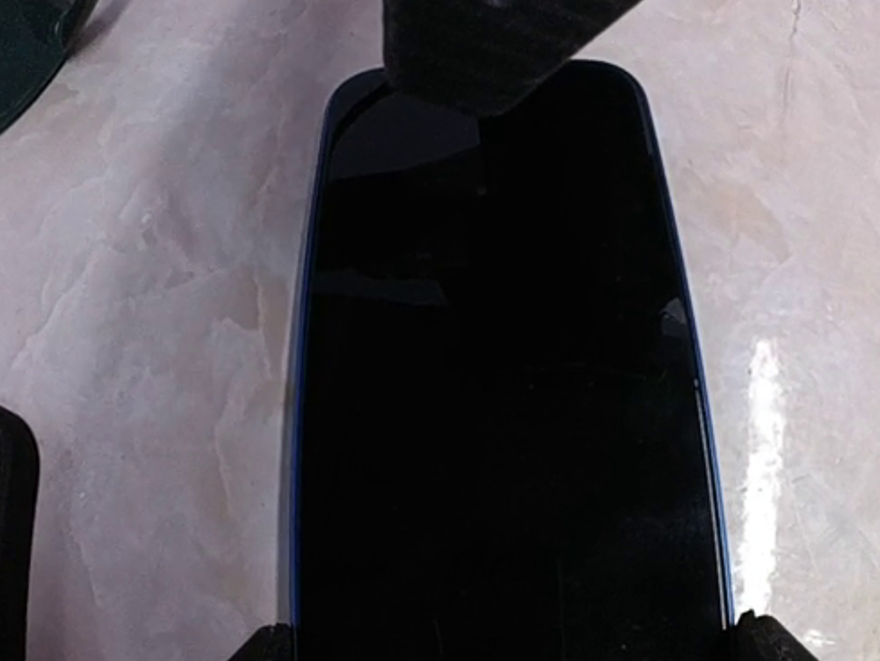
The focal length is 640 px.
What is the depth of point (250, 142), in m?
0.14
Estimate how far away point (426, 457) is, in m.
0.10
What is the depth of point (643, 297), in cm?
11.5
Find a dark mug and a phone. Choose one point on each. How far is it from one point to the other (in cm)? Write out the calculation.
Dark mug: pixel (11, 8), depth ≈ 11.7 cm
Phone: pixel (510, 579), depth ≈ 9.7 cm
Offset across the image ≈ 18.6 cm
Depth offset = 11.7 − 9.7 = 2.0 cm
Straight-line distance = √(offset across the image² + depth offset²) = √(18.6² + 2.0²) = 18.7 cm
